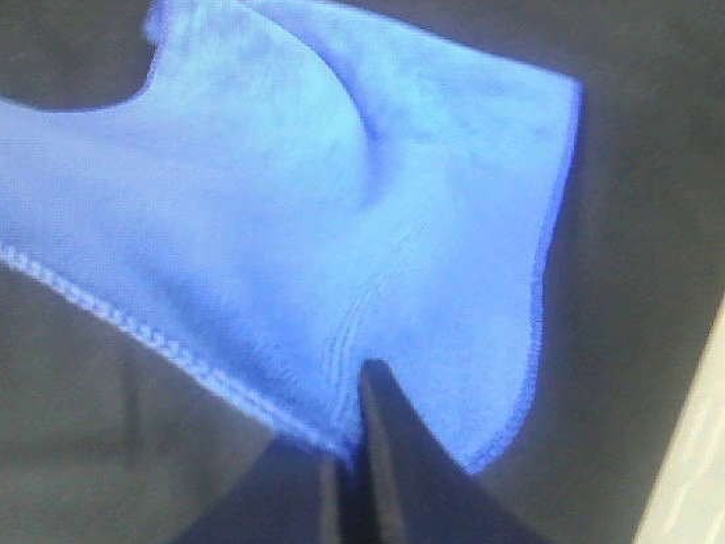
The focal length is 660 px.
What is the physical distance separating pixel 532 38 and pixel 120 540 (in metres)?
0.459

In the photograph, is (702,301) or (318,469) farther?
(702,301)

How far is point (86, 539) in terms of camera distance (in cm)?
45.3

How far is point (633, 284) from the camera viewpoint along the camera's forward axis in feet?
1.491

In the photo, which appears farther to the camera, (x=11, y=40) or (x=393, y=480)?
(x=11, y=40)

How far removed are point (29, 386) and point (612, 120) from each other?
1.506 feet

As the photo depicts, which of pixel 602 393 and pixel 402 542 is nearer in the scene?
pixel 402 542

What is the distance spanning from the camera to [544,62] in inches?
19.06

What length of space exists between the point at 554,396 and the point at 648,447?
0.064 meters

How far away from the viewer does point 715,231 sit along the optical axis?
0.456m

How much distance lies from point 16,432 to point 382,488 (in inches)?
18.44

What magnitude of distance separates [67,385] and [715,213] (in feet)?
1.534

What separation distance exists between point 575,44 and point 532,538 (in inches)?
18.89

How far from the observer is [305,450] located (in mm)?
87

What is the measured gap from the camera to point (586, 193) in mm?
467

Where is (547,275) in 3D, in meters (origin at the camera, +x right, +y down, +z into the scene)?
(0.127, 0.002, 0.457)

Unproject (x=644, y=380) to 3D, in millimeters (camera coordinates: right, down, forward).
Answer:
(185, 71, 445)

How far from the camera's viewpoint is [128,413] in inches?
18.37

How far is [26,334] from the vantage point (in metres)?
0.480

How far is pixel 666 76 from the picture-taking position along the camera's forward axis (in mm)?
476

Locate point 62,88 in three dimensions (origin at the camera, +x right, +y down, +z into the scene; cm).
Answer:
(-23.5, -14.4, 50.7)
